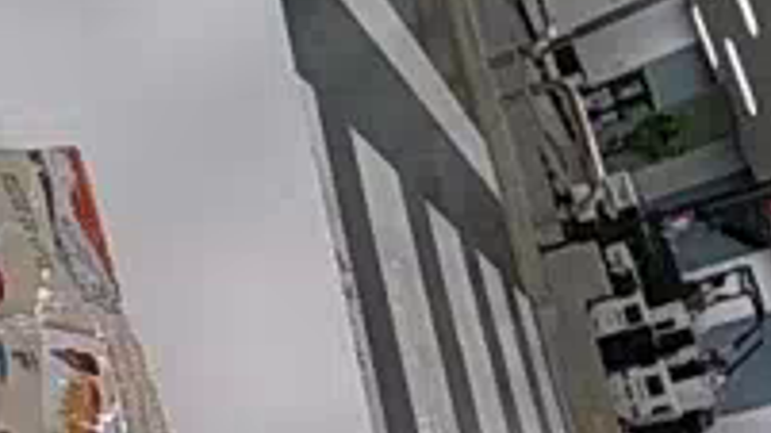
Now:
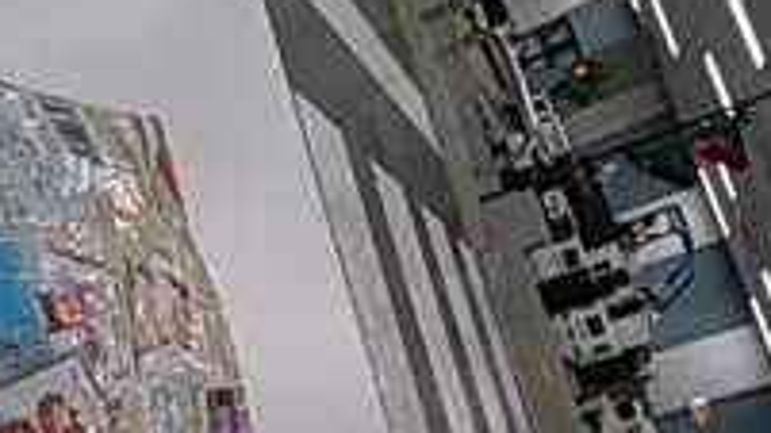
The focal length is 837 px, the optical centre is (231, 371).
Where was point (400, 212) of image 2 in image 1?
[454, 255]
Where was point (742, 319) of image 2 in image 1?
out of view
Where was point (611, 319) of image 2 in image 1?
[673, 380]
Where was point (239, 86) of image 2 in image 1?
[241, 109]
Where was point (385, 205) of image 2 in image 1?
[438, 246]
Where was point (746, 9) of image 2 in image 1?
out of view
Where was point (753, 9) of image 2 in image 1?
out of view
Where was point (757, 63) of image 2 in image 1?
out of view
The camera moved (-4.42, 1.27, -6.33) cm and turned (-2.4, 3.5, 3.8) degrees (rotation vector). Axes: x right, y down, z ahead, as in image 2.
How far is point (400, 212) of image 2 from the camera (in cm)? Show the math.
Match in image 1: (454, 255)
Lens distortion: small
Corrected for the turn = (454, 255) rotated by (2.4, -3.5, -3.8) degrees = (392, 208)
Parallax in x = 392 − 400 = -8 px, too small to triangulate
Estimated depth ≈ 459.8 cm
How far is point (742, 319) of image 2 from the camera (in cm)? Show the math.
Match in image 1: out of view, so can't triangulate
Estimated depth ≈ 1330.9 cm
